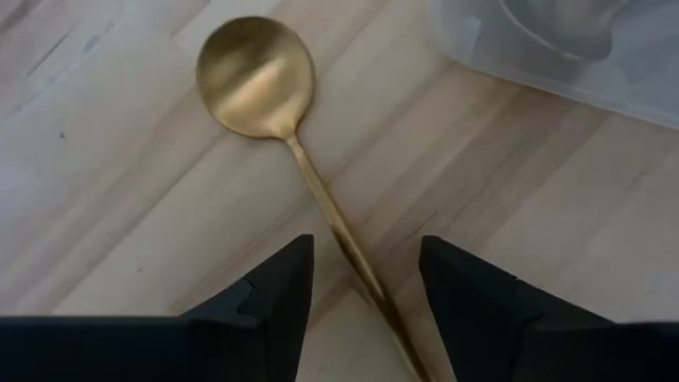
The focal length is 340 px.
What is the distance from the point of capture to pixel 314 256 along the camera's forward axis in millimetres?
104

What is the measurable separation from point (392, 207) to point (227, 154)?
2.28 inches

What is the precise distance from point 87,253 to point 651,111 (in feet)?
0.614

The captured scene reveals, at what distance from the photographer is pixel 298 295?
0.083m

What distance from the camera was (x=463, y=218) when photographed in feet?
0.344

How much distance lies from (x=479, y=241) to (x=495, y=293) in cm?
3.7

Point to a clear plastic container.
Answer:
(574, 48)

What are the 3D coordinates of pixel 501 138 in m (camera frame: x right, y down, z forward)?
(0.050, -0.017, 0.107)

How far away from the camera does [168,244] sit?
0.114 metres

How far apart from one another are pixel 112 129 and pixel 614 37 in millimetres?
172

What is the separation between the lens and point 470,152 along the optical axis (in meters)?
0.108

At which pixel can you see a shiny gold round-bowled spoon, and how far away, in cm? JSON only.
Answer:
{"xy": [258, 77], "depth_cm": 11.3}

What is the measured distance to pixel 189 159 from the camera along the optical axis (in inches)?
4.64

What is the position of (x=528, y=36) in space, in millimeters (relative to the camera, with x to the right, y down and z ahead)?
(61, -51, 111)

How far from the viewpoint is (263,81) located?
112mm

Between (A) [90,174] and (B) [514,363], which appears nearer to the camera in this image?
(B) [514,363]

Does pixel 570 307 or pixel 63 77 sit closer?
pixel 570 307

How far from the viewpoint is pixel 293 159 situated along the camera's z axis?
0.114 m
